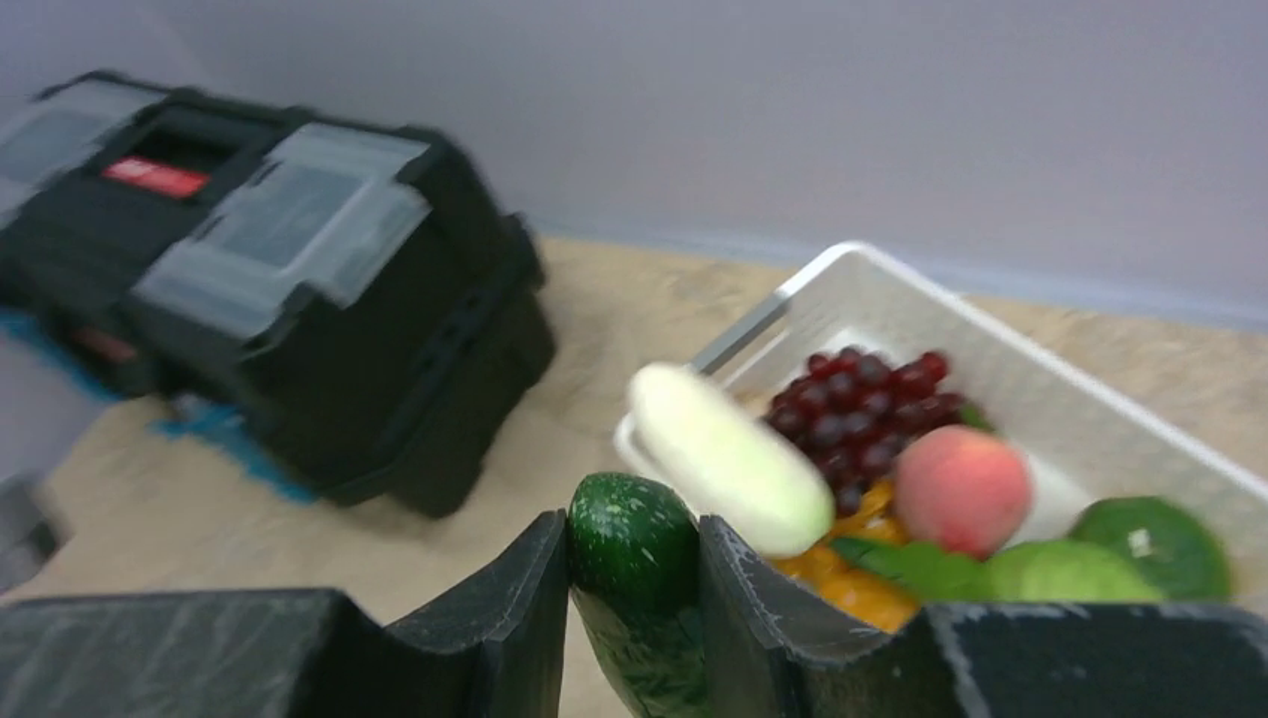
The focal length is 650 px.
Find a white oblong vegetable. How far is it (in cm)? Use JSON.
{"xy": [742, 474], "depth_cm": 32.9}
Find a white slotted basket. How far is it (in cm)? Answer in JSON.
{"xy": [1102, 449], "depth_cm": 35.4}
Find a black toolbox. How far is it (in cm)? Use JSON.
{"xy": [271, 261], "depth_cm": 33.2}
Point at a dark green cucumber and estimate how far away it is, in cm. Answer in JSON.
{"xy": [631, 527], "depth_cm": 12.7}
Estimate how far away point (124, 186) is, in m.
0.403
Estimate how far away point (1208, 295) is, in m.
0.440
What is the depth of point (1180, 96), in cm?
35.0
